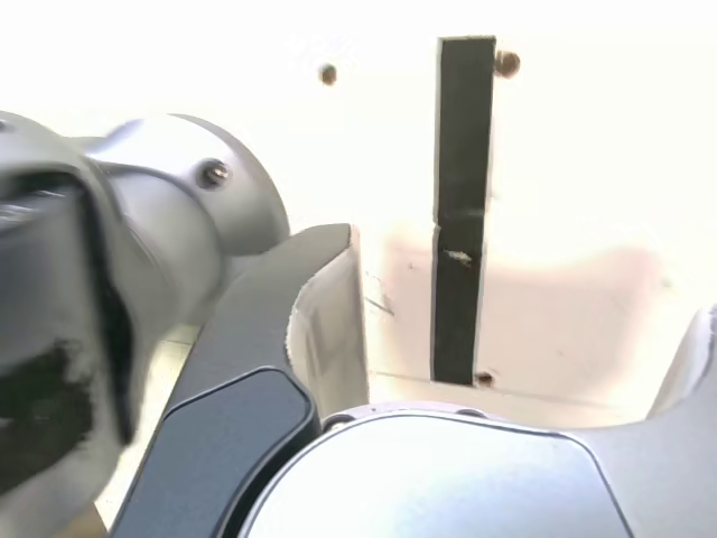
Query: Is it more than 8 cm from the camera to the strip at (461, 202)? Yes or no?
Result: yes
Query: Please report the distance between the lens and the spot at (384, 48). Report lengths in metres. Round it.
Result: around 0.16 m
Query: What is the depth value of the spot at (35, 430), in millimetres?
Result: around 118 mm
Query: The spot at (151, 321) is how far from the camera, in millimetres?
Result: around 152 mm
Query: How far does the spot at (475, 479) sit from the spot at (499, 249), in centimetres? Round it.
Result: around 14 cm
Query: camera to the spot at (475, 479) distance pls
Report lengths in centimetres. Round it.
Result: around 5 cm
